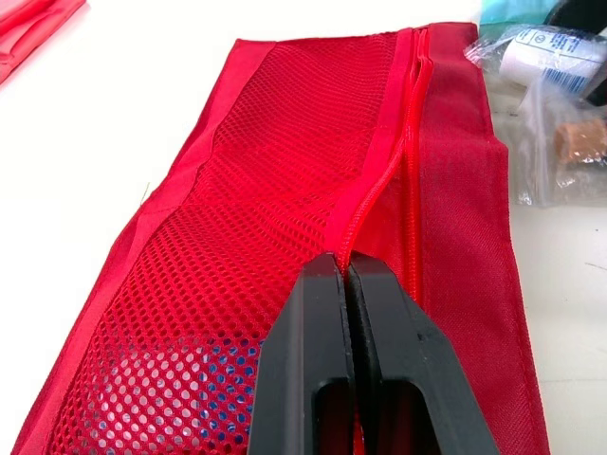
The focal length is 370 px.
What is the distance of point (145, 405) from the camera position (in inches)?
4.12

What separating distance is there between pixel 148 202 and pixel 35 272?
0.275 feet

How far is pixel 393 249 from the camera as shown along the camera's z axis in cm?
11.9

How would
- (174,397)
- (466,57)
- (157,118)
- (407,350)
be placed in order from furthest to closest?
(157,118), (466,57), (174,397), (407,350)

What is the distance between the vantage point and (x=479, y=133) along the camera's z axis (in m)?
0.16

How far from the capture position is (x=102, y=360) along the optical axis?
12.2 cm

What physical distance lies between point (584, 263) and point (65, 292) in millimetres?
236

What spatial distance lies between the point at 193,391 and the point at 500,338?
0.09 meters

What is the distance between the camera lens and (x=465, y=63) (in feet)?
0.60

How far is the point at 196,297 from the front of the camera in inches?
4.73

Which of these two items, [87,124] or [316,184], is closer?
[316,184]

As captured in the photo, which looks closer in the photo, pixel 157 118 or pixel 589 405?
pixel 589 405

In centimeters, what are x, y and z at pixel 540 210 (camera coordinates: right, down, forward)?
(10.0, -0.7, 15.7)

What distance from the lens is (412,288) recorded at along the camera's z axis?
110mm

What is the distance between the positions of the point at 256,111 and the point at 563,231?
151mm

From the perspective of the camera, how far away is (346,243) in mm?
92

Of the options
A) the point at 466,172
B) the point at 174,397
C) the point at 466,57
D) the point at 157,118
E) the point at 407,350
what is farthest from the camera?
the point at 157,118

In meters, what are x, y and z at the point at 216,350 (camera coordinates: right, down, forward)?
(-0.025, 0.036, 0.108)

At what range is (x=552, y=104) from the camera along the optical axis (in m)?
0.17

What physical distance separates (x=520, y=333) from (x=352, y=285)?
0.08 metres

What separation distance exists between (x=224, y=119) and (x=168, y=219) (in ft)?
0.22

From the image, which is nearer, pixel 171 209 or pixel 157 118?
pixel 171 209

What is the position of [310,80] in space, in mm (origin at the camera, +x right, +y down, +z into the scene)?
(3, -79, 200)
